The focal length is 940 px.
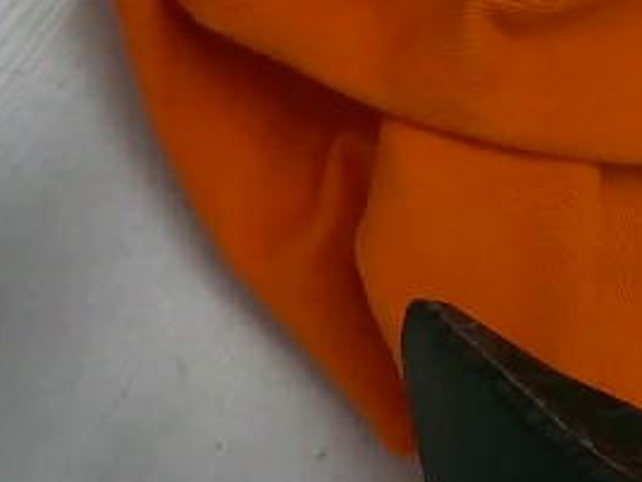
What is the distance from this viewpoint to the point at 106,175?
27.7 centimetres

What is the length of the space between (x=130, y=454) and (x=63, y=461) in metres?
0.021

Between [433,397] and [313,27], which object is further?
[313,27]

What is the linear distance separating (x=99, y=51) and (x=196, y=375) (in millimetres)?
104

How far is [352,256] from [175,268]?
0.057 meters

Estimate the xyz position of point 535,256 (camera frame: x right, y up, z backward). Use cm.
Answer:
(5.5, -0.4, -25.4)

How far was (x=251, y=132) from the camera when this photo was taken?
26.7 cm

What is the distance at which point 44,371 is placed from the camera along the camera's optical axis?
27.4 cm

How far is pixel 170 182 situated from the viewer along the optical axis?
285mm

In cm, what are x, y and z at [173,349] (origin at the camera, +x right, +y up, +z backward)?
(-4.6, -3.4, -28.8)

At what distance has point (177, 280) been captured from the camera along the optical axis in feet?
0.943

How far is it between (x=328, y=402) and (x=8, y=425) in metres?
0.102

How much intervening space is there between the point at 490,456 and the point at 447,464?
0.064 ft

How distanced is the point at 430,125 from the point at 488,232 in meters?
0.032

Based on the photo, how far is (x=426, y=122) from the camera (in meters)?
0.243

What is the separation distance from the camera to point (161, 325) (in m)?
0.286

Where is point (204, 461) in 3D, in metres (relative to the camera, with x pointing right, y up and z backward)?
(-0.037, -0.069, -0.294)

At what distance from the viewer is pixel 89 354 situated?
27.8 centimetres

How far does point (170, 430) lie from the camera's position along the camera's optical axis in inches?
11.39
